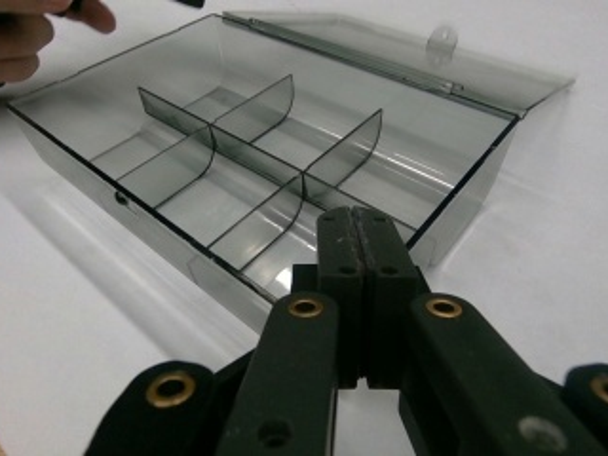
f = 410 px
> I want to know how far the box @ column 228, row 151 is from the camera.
0.206 m
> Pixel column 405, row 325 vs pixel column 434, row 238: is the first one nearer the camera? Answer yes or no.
Yes
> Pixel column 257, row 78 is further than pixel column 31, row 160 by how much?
0.035 m
